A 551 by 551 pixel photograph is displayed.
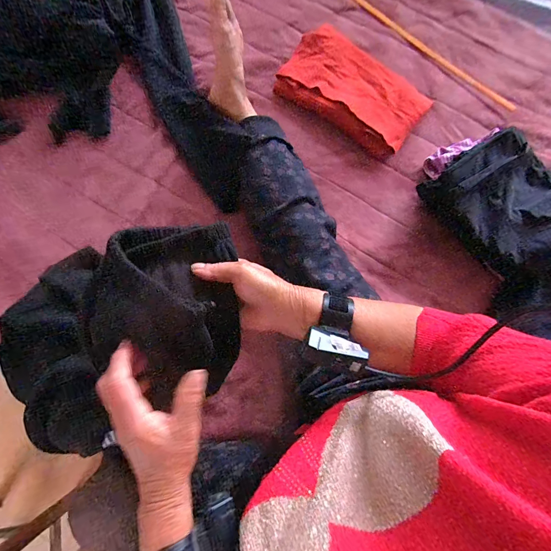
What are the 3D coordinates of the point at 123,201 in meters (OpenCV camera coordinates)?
(-0.308, -0.151, 0.656)

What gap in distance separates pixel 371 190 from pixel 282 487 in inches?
22.15

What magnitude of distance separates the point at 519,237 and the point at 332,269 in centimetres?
35.2

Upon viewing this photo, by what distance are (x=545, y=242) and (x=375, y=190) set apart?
314mm

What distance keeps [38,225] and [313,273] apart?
1.807 ft

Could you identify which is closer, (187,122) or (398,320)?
(398,320)

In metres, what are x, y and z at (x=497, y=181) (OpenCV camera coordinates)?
(0.410, -0.173, 0.596)

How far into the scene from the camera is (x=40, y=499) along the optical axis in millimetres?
1132

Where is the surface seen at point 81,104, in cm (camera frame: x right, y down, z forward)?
(-41.1, -36.1, 68.3)

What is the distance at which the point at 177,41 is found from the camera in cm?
70.3

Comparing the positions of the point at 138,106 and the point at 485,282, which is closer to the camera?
the point at 485,282

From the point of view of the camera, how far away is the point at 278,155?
0.61 meters

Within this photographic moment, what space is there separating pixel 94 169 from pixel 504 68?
964 mm

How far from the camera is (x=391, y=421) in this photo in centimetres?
28.7

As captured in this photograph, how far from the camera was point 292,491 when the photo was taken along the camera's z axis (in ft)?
1.05

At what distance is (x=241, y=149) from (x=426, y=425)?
557mm

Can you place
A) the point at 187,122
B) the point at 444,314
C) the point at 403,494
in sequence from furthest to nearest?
1. the point at 187,122
2. the point at 444,314
3. the point at 403,494

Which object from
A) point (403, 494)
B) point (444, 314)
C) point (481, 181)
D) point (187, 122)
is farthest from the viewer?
point (187, 122)

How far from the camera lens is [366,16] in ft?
2.57

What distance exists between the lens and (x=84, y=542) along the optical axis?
0.94 m

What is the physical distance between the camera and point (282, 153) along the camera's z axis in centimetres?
61.9

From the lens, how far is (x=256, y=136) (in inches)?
24.42

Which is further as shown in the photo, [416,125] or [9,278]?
[416,125]
